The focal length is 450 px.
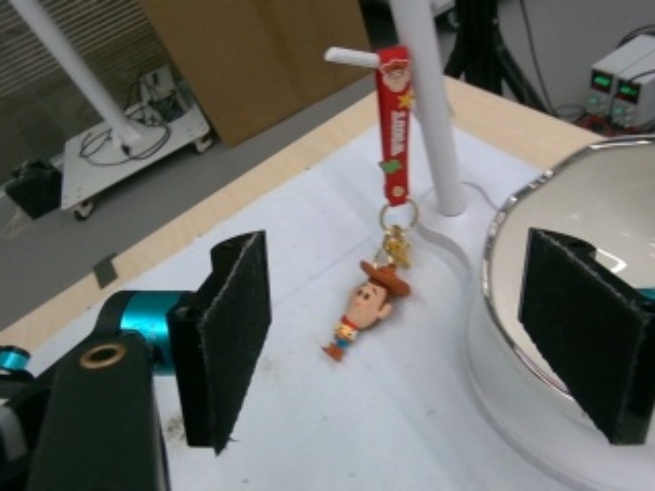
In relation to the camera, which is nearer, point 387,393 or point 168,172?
point 387,393

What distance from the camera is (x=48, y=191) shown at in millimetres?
1967

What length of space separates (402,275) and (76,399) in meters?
0.285

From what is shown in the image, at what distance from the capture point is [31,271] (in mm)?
1741

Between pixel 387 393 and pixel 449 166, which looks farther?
pixel 449 166

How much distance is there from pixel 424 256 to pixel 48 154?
2535 millimetres

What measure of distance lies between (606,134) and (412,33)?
4.135ft

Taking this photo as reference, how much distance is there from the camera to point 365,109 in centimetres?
52.8

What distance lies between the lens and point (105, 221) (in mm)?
1796

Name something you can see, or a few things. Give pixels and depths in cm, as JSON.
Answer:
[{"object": "bowl", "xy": [623, 224], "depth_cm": 22.6}, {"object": "strap", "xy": [391, 123], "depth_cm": 26.5}]

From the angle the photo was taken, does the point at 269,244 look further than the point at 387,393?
Yes

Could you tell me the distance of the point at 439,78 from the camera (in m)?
0.256

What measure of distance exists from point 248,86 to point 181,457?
1.638 metres

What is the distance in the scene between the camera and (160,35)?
1.517m

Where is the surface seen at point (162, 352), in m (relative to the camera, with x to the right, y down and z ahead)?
(-0.027, 0.018, 0.076)

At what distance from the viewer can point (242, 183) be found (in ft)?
1.688

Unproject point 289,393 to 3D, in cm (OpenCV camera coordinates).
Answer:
(-2.5, 9.9, 29.7)

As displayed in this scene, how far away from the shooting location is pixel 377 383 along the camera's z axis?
0.279 m
